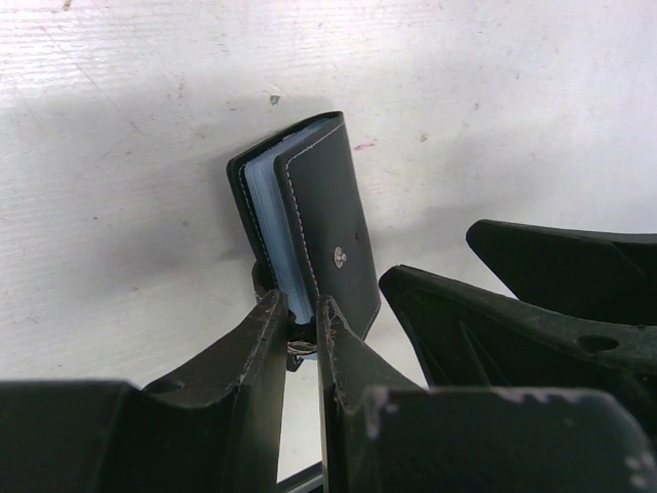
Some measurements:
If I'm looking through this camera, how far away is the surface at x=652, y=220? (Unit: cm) Around 42.3cm
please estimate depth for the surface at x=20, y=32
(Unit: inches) Around 5.9in
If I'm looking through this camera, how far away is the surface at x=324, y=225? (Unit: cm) Around 18.5cm
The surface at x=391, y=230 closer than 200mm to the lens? No
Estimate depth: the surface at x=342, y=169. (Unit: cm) Around 20.6cm
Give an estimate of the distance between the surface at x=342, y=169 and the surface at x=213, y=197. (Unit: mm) Around 61mm
